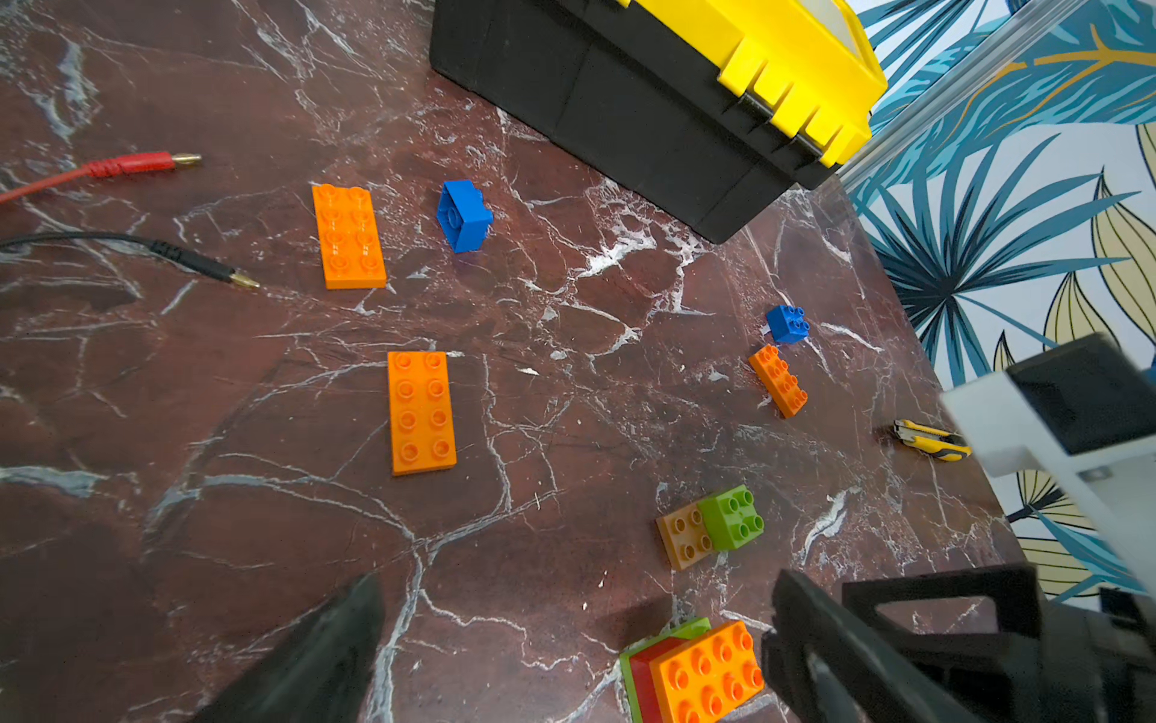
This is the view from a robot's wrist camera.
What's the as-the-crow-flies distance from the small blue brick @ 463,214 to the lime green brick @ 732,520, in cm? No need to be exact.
26cm.

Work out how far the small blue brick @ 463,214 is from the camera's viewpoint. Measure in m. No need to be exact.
0.26m.

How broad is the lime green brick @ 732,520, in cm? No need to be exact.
4cm.

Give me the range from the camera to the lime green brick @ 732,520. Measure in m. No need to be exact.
0.27m.

